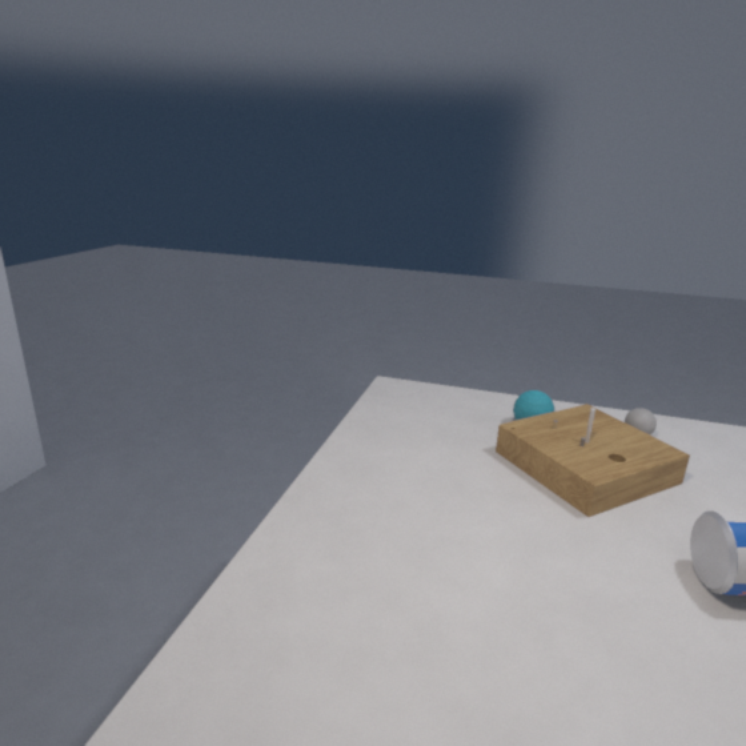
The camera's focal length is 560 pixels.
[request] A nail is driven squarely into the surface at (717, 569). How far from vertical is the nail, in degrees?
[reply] 90
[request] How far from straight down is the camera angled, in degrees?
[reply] 69
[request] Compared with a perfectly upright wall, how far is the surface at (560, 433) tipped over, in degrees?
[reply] 88
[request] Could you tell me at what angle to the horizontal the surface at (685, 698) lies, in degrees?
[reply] 0
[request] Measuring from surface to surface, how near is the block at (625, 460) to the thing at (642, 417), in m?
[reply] 0.037
